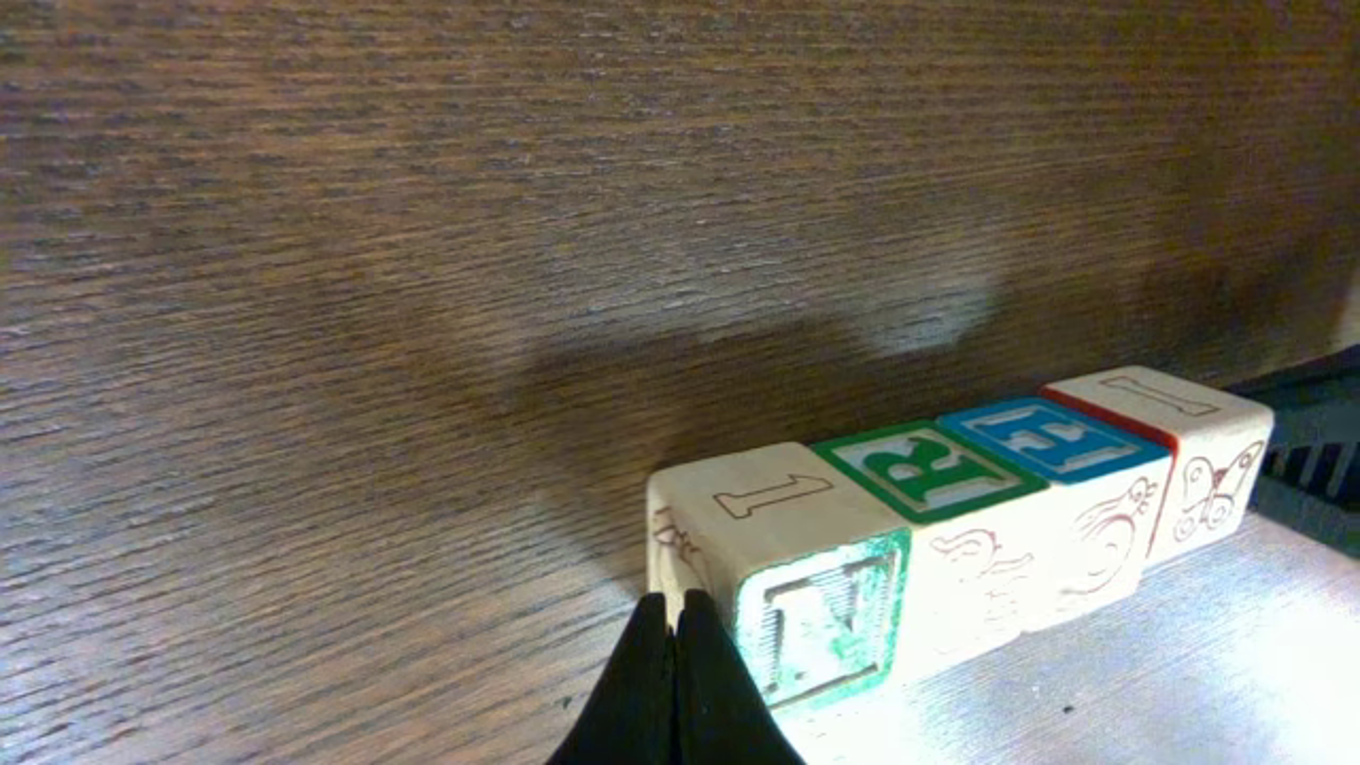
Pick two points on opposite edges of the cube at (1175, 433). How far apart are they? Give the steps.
Physical size: about 3.8 cm
Edges: (1134, 367), (1234, 527)
Size in the image = sqrt((1234 - 1134)^2 + (527 - 367)^2) = 189 px
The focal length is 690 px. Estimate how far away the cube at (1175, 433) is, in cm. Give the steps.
Distance from the camera = focal length * physical size / size in the image = 690 * 3.8 / 189 = 13.9 cm
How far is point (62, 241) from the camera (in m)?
0.073
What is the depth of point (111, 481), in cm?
8.2
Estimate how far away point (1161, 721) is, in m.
0.236
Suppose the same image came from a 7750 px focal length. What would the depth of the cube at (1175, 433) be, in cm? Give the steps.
Distance from the camera = focal length * physical size / size in the image = 7750 * 3.8 / 189 = 155.8 cm
